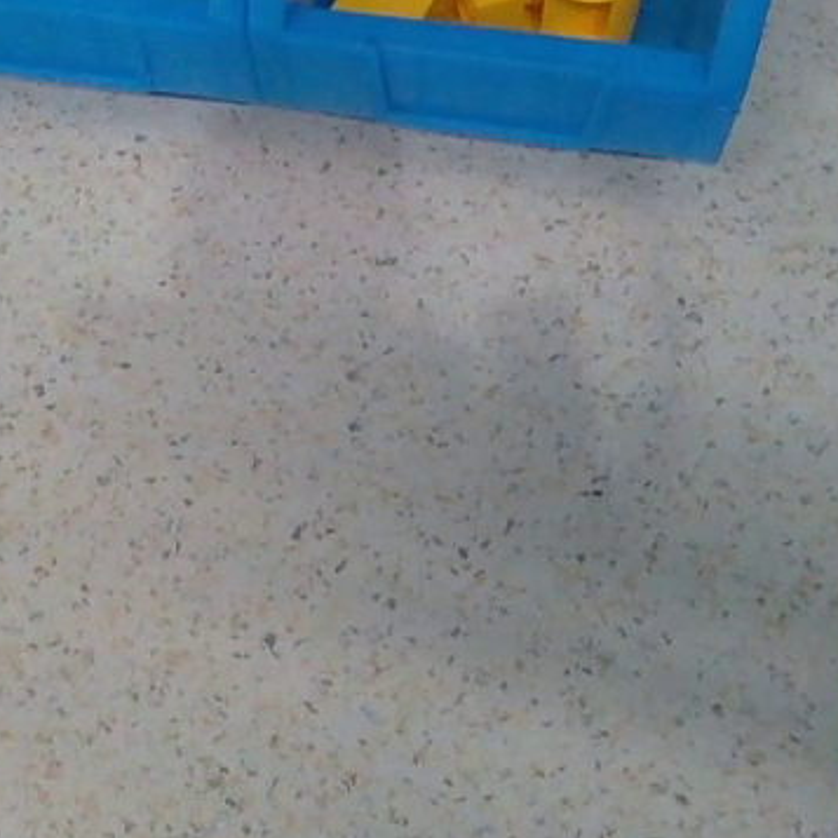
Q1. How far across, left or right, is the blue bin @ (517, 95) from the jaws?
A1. I'd say 0.041 m to the right.

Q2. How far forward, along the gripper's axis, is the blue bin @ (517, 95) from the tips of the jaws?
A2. 0.227 m.

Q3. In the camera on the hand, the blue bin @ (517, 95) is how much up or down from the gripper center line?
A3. Target offset 0.020 m up.

